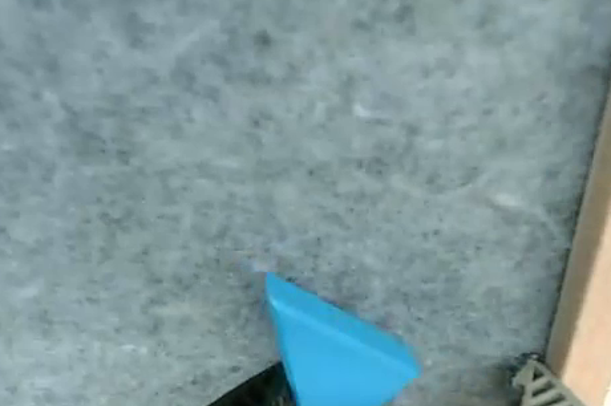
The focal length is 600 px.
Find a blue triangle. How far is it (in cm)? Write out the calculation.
Pixel: (338, 365)
Edges: (282, 363), (389, 333)
Apparent span = sqrt((389 - 282)**2 + (363 - 333)**2) = 111 px
Real span ~ 2.1 cm
Distance from the camera = focal length * real span / apparent span = 600 * 2.1 / 111 = 11.4 cm
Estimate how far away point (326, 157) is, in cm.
9.5
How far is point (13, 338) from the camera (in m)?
0.118
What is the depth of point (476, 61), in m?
0.086
